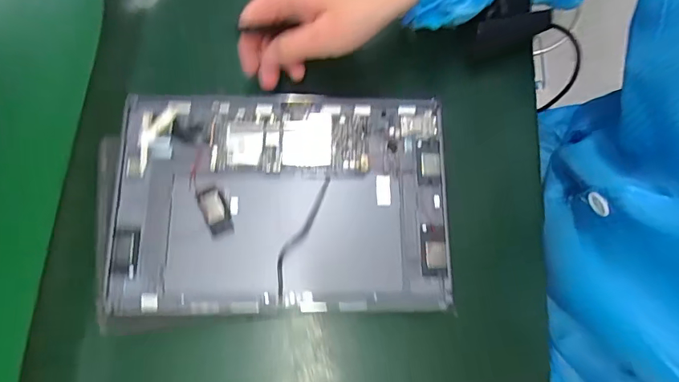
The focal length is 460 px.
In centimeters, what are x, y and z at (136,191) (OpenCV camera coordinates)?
(-15.7, 0.0, 35.3)

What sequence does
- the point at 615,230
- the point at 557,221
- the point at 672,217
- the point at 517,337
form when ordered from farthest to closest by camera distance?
the point at 517,337 > the point at 557,221 > the point at 615,230 > the point at 672,217

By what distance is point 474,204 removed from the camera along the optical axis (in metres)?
0.499

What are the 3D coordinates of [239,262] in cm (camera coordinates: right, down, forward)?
(-7.5, 5.4, 34.5)

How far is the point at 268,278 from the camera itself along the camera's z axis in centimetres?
34.1

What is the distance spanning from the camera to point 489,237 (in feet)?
1.660

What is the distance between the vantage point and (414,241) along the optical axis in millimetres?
354

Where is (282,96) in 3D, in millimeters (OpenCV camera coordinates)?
(-47, -78, 378)

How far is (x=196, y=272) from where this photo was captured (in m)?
0.340

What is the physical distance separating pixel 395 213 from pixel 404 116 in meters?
0.082

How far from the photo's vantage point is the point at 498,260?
50.7cm

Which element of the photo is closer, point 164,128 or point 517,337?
point 164,128

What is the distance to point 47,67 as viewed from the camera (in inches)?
26.52

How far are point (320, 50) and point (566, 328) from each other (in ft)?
1.013

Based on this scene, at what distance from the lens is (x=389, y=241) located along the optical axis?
355mm

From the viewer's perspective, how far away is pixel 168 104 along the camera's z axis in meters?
0.369

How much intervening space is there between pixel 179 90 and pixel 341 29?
6.23 inches

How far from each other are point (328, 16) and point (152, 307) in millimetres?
245

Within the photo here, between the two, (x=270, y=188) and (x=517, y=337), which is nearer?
(x=270, y=188)

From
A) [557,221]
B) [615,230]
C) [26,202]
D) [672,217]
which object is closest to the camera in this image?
[672,217]

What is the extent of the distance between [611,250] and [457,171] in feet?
0.579

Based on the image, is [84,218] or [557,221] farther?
[557,221]

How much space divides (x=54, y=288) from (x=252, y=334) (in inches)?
6.16
